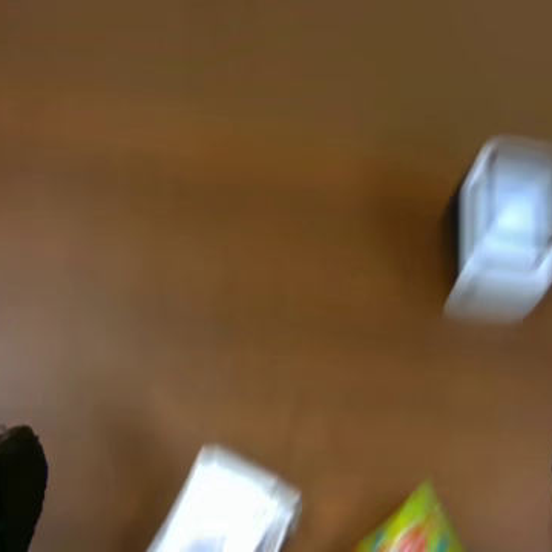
Along the tool's up/down axis, how far is the green packet from the gripper's pointing line? Roughly is fine. Write numbers in words.
Down by two hundred forty-one millimetres
If the gripper moves 390 millimetres in the direction it points, is it still short of the green packet, or not? (Y/N)
N
Which way must you shift to be aligned with the green packet: left or right?
Right
